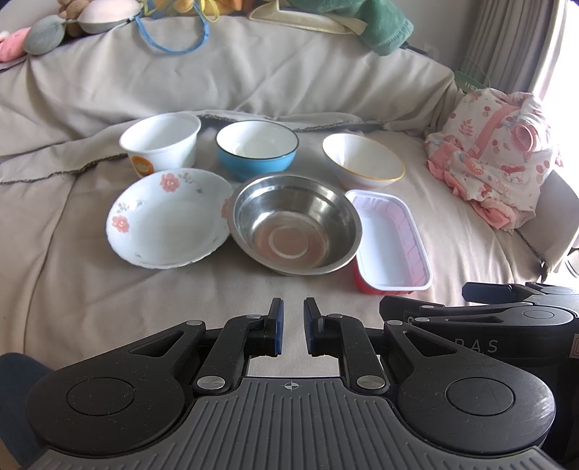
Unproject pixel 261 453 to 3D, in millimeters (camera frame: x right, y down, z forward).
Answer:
(-5, 40, 39)

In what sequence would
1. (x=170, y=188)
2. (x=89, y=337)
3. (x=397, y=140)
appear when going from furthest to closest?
(x=397, y=140)
(x=170, y=188)
(x=89, y=337)

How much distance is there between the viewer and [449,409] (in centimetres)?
4.5

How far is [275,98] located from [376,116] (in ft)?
1.05

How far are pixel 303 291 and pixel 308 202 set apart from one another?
0.14 metres

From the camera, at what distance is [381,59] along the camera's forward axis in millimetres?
613

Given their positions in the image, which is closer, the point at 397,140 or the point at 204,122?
the point at 204,122

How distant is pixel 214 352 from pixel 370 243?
1.174ft

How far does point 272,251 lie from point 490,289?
0.879 feet

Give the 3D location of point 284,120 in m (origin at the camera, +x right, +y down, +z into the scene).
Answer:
(-0.016, -0.315, 0.673)

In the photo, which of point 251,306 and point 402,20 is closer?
point 251,306

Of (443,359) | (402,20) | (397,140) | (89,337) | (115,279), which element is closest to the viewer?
(443,359)

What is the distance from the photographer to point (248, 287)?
12.75 inches

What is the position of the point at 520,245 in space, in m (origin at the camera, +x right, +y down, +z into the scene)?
(0.583, 0.016, 0.500)

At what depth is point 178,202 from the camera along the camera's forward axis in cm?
38.9

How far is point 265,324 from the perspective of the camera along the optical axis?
3.99 inches

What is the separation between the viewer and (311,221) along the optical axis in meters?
0.41

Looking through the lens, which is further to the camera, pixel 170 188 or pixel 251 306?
pixel 170 188

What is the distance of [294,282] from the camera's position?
0.34 metres

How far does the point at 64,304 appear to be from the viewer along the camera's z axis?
0.26 m

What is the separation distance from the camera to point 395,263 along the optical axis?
1.266 feet

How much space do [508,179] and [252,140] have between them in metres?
0.62

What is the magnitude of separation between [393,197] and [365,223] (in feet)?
0.22
